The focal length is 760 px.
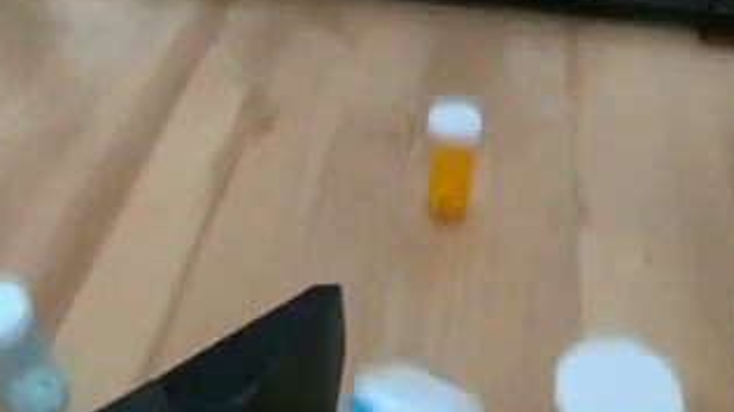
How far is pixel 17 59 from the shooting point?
0.49 metres

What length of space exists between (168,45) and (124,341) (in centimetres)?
22.7

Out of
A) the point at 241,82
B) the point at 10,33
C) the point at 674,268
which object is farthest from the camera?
the point at 10,33

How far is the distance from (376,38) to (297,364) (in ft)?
1.46

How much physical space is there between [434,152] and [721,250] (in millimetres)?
162

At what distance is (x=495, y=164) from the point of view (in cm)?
42.5

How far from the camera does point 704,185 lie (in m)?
0.41

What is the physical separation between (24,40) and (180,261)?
223mm

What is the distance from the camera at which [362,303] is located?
1.176ft

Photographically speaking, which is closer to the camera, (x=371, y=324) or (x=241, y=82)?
(x=371, y=324)

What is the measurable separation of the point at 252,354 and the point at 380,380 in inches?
6.38

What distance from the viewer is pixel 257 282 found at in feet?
1.21

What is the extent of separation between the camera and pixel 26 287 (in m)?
0.37

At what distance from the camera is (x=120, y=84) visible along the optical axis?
47.5cm

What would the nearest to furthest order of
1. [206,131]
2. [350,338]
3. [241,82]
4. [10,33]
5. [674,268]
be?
[350,338] → [674,268] → [206,131] → [241,82] → [10,33]

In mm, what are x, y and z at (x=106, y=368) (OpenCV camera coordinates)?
(-109, 69, 338)

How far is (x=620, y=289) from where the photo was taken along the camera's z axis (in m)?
0.36

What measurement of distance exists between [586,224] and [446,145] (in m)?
0.09

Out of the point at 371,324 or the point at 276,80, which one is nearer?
the point at 371,324

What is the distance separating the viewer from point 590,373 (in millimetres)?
255

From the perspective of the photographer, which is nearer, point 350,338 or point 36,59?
point 350,338

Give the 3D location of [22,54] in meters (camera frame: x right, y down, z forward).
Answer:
(-0.212, -0.095, 0.495)

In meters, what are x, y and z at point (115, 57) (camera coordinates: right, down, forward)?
(-0.156, -0.094, 0.494)
